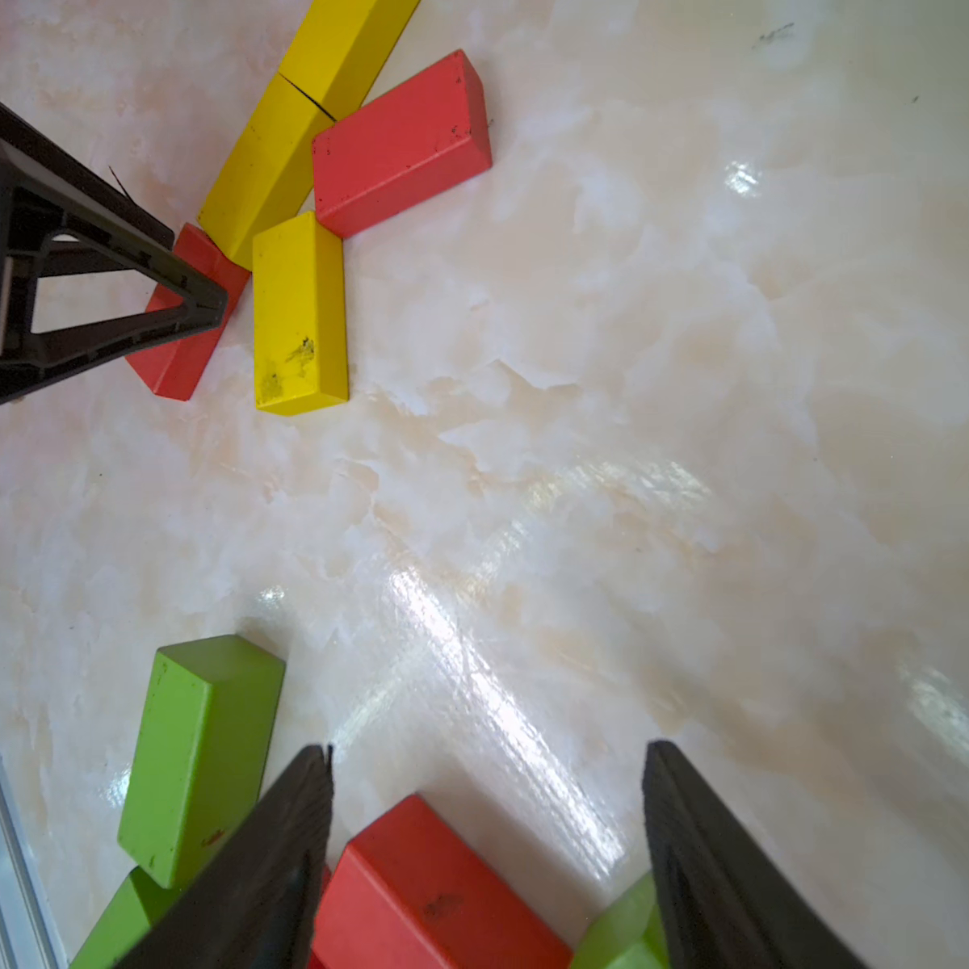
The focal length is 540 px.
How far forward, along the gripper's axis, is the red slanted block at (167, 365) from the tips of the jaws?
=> 14.4 centimeters
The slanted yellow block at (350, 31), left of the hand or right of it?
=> left
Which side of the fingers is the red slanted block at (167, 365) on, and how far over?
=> 12.6 centimeters left
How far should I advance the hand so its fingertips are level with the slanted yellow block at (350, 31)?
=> 16.7 centimeters
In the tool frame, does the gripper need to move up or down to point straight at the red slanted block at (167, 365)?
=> up
